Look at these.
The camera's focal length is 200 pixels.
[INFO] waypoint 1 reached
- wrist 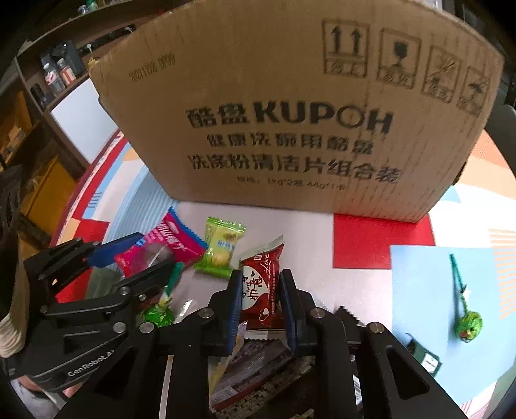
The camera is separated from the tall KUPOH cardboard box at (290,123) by 0.08 metres.
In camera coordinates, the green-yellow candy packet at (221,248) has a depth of 0.14 metres.
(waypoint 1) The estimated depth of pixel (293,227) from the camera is 0.15 metres.
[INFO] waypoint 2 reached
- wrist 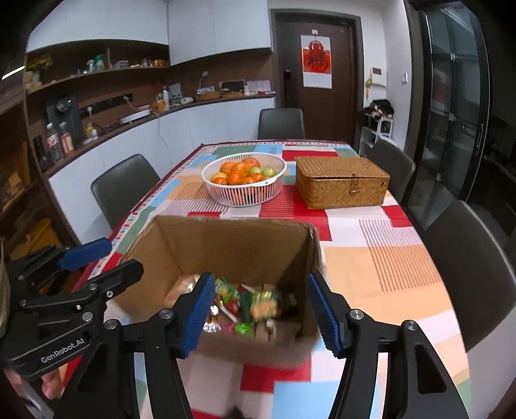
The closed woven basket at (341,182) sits 0.47 metres from the camera.
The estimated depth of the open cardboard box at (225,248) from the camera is 0.29 metres.
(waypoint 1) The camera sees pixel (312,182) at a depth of 0.12 metres.
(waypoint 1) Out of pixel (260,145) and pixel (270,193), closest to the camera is pixel (260,145).
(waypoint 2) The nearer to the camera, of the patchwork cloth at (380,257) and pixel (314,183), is the patchwork cloth at (380,257).
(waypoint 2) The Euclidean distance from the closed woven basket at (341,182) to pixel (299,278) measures 0.29 metres.
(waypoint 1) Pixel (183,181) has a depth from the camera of 0.15 metres.
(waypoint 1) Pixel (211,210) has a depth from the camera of 0.17 metres.
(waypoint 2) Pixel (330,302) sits 0.09 metres from the camera.
